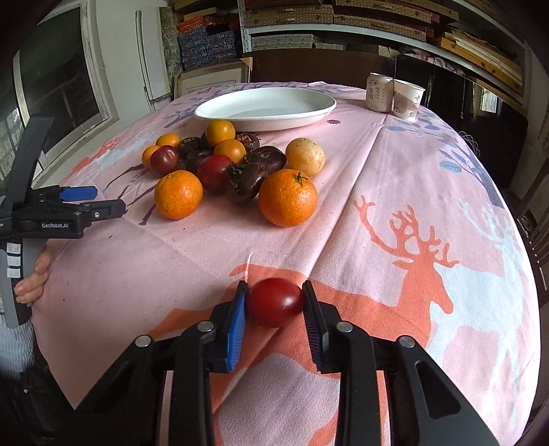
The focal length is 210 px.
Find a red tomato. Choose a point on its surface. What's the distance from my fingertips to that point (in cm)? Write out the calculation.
Where the fingertips would meet: at (277, 292), depth ≈ 12.9 cm
Red tomato: at (275, 299), depth ≈ 10.1 cm
Ahead = object depth − fingertip depth = 10.1 − 12.9 = -2.8 cm
Right of the fingertips ≈ -0.1 cm
Down from the fingertips ≈ -0.4 cm
Distance = √(ahead² + right² + down²) = √((-2.8)² + (-0.1)² + (-0.4)²) = 2.8 cm
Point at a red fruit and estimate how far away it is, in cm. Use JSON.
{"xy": [212, 175], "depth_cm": 18.4}
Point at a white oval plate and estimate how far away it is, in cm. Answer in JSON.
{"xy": [269, 109], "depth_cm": 37.3}
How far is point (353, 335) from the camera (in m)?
0.07
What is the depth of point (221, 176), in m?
0.18
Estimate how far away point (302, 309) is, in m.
0.11
